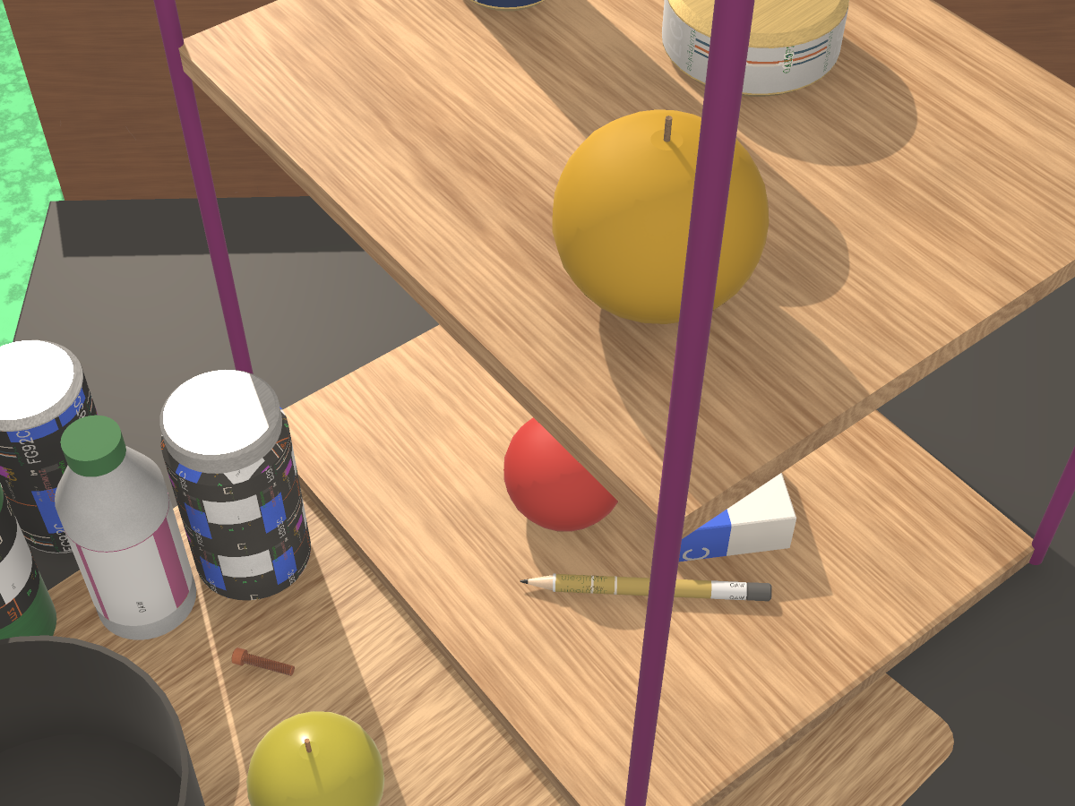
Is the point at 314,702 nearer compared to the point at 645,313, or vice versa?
the point at 645,313

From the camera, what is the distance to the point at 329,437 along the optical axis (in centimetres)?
92.9

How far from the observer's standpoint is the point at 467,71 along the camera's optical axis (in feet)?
2.31

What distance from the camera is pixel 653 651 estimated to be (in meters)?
0.59

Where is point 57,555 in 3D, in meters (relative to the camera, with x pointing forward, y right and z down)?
(0.887, -0.285, 0.091)

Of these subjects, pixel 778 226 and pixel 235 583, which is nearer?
pixel 778 226

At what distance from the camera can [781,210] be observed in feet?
2.11

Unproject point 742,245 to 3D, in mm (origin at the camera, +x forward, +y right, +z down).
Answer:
(555, 76, -58)

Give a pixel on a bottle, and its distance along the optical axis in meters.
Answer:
(123, 532), 0.774 meters

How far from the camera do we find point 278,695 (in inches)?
32.54

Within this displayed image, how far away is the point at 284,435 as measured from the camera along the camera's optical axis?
797 mm

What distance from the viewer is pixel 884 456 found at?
0.92m

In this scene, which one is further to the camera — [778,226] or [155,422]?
[155,422]

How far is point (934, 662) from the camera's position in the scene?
843 mm

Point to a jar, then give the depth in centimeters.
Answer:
(236,484), 77.9 centimeters

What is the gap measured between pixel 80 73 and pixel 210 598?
431mm

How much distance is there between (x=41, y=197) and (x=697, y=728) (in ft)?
6.15

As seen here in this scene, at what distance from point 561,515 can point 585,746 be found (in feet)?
0.43

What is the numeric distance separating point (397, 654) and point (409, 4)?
1.166 feet
